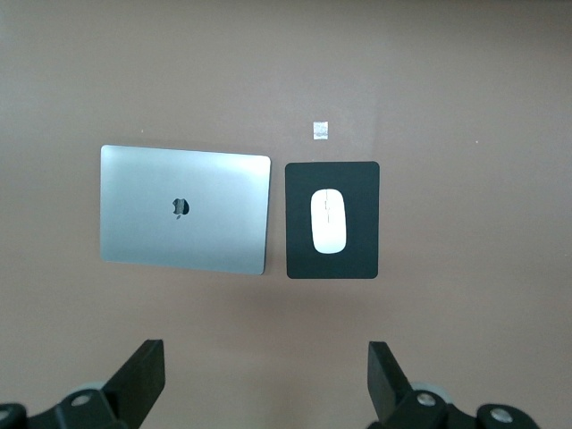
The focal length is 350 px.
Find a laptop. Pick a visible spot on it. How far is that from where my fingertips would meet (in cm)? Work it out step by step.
Where the fingertips would meet: pixel (267, 349), depth ≈ 16.4 cm
Laptop: pixel (185, 209), depth ≈ 61.6 cm
Forward = object depth - fingertip depth = 61.6 - 16.4 = 45.2 cm
Right of the fingertips ≈ -17.4 cm
Down from the fingertips ≈ -7.8 cm
Straight-line distance = sqrt(forward^2 + right^2 + down^2) = sqrt(45.2^2 + (-17.4)^2 + (-7.8)^2) = 49.1 cm
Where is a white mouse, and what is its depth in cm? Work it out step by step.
Pixel: (326, 206)
Opposite edges: (326, 188), (330, 253)
Size in the image = sqrt((330 - 326)^2 + (253 - 188)^2) = 65 px
Actual size ≈ 11.4 cm
Depth = focal length * actual size / size in the image = 350 * 11.4 / 65 = 61.4 cm
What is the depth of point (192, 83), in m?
0.60
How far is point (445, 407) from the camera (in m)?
0.10
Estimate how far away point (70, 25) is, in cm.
59.8
